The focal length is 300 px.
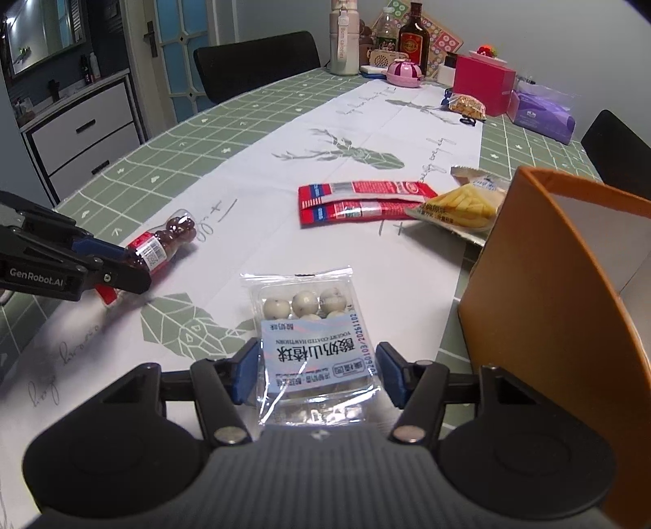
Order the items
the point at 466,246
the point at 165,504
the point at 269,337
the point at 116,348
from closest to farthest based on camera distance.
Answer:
the point at 165,504, the point at 269,337, the point at 116,348, the point at 466,246

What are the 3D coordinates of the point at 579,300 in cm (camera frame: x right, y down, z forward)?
(9.5, 0.9, 8.2)

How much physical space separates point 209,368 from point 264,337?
0.051m

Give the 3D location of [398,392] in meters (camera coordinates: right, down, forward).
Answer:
(0.027, 0.041, 0.099)

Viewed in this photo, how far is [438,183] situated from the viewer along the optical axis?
0.322 meters

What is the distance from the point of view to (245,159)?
0.363m

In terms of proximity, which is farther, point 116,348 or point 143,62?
point 143,62

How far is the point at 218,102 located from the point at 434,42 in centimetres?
67.8

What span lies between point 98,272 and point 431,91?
785 millimetres

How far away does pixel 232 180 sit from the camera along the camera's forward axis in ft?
1.078

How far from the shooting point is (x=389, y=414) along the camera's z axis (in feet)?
0.472

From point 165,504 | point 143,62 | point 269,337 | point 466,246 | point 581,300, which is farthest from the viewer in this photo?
point 143,62

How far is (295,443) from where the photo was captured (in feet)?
0.170

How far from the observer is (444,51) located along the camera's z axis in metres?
0.702

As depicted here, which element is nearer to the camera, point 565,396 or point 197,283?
point 565,396

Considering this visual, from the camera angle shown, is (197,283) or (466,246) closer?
(197,283)

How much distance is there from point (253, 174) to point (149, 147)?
254mm

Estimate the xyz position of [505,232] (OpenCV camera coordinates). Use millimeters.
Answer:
(94, -22, 136)

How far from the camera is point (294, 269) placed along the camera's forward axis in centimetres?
23.5

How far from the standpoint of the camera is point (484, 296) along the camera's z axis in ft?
0.527

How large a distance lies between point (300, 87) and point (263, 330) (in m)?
0.669

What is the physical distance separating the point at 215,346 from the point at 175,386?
4.39 inches

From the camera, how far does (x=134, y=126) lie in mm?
1558
